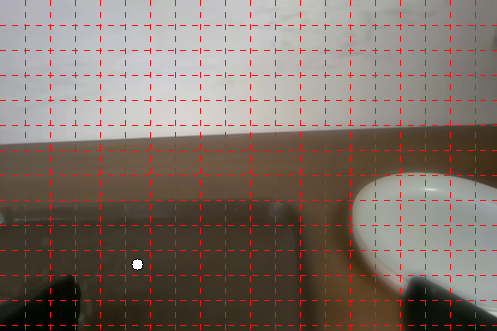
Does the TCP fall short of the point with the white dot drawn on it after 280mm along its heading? No
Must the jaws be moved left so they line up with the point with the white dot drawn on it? Yes
